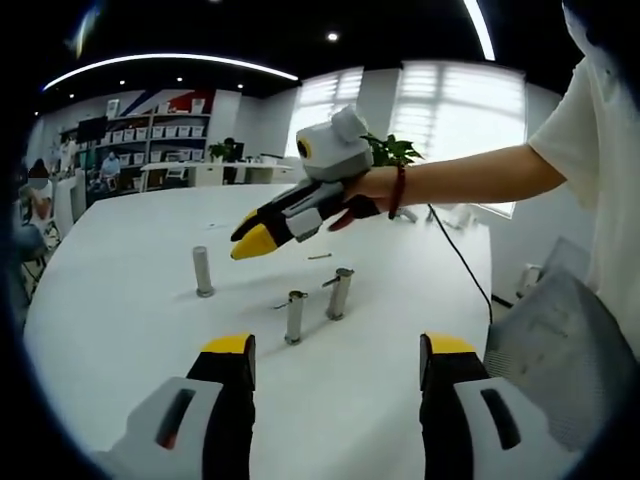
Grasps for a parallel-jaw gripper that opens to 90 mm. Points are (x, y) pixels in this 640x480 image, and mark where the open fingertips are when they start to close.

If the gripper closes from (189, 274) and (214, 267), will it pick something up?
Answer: Yes

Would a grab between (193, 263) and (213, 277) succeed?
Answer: Yes

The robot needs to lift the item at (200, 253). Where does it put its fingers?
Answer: [[186, 272], [217, 269]]

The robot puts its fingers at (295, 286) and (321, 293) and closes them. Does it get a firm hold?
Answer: No

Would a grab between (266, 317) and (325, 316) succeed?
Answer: Yes

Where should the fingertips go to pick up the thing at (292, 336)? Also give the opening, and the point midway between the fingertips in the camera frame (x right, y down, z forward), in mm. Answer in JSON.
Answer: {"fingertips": [[275, 306], [317, 329]], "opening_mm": 52, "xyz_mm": [-39, 74, 198]}

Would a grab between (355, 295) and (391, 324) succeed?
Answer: No

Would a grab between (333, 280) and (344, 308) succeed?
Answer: Yes

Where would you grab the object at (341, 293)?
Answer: [[322, 281], [351, 308]]

